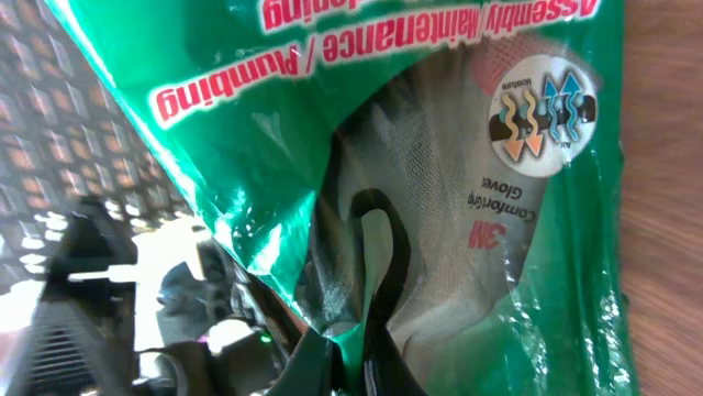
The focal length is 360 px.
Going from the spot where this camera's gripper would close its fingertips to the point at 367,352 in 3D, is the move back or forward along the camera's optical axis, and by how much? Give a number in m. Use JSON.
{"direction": "back", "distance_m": 0.021}

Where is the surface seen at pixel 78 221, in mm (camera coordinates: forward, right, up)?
(261, -199, -18)

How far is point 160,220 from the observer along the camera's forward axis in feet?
1.240

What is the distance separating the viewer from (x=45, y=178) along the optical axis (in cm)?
30.9

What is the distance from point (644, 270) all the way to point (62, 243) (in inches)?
13.50

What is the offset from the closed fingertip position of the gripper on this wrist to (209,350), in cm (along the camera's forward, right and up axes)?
(29.6, -15.3, -13.4)

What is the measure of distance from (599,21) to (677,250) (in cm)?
6.8

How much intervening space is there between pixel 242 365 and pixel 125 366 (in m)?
0.175

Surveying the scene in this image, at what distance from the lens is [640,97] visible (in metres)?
0.097

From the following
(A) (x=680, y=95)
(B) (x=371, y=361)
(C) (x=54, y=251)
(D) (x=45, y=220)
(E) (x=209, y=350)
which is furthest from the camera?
(E) (x=209, y=350)

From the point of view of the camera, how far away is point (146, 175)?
1.165ft

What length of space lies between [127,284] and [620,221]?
338 mm

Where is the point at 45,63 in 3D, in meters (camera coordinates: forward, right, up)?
(0.290, -0.249, 0.110)

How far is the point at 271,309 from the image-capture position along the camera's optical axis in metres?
0.437

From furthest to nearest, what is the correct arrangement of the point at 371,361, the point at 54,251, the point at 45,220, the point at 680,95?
the point at 45,220 > the point at 54,251 > the point at 680,95 > the point at 371,361

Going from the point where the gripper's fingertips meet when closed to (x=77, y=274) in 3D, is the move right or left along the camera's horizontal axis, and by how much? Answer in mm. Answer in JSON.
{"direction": "left", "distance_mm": 213}

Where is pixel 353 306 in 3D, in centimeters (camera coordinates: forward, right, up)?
(7.2, 0.1, -2.2)

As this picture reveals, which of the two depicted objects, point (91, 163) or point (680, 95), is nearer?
point (680, 95)

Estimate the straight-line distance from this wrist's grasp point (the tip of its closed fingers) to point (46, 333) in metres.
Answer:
0.200

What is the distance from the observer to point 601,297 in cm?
11.1

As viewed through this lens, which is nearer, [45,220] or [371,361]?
[371,361]

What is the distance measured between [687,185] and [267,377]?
0.396 metres

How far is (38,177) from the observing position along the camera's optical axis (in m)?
0.306

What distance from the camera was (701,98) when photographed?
0.088 m

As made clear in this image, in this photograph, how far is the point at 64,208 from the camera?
32.2 cm

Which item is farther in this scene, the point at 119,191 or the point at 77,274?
the point at 119,191
